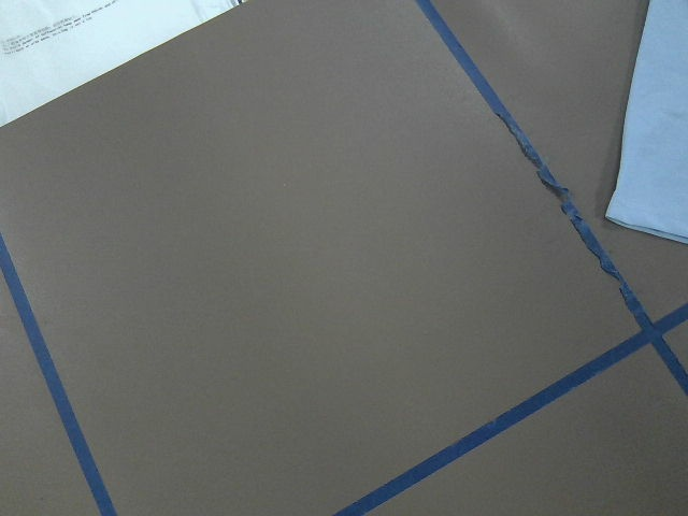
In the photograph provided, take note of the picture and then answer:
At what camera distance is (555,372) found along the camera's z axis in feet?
1.187

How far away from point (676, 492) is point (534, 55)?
34.6 centimetres

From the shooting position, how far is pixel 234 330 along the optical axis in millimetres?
377

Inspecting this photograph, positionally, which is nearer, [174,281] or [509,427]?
[509,427]

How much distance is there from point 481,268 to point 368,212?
96 mm

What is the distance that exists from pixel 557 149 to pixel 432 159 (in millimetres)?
99

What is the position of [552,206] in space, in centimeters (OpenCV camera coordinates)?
(16.1, -4.2, 38.7)

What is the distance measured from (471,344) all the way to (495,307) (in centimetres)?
3.3

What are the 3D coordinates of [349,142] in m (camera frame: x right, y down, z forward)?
(0.004, -0.096, 0.405)

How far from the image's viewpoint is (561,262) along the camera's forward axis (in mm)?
378

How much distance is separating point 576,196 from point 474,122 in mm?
99

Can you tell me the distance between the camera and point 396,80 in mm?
415

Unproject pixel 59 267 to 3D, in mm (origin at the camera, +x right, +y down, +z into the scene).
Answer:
(-224, 5, 392)

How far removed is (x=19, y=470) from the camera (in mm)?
361

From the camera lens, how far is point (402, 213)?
391mm

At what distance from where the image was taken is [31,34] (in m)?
0.536

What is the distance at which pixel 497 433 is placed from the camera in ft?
1.163

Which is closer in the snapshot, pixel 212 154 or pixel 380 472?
pixel 380 472

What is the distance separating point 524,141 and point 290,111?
19.0 cm

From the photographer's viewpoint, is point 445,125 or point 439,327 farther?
point 445,125

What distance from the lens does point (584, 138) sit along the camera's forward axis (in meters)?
0.398
